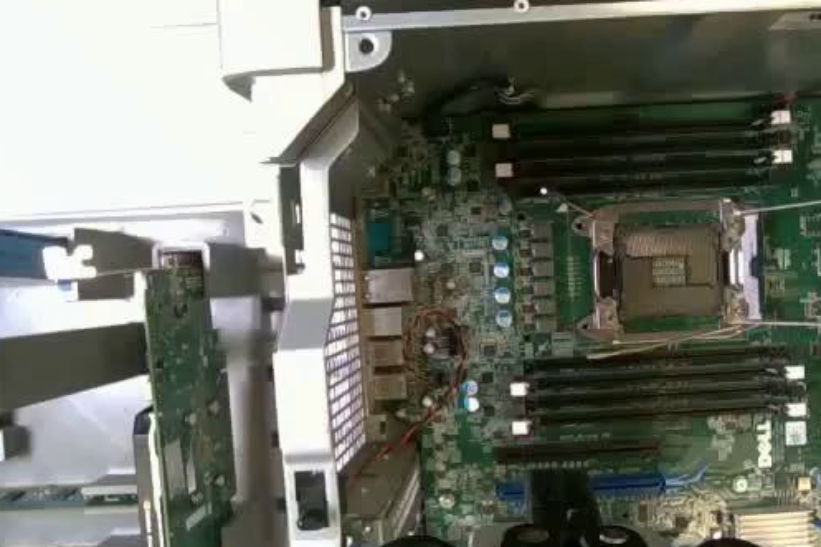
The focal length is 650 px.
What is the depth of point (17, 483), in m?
0.369
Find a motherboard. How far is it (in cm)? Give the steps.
Pixel: (612, 290)
Opposite edges: (636, 107), (645, 528)
Span in pixels = √((645 - 636)² + (528 - 107)²) = 421 px
True span ≈ 23.6 cm
Depth = focal length · true span / span in pixels = 650 · 23.6 / 421 = 36.4 cm
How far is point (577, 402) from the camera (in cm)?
36.2
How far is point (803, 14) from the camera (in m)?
0.234
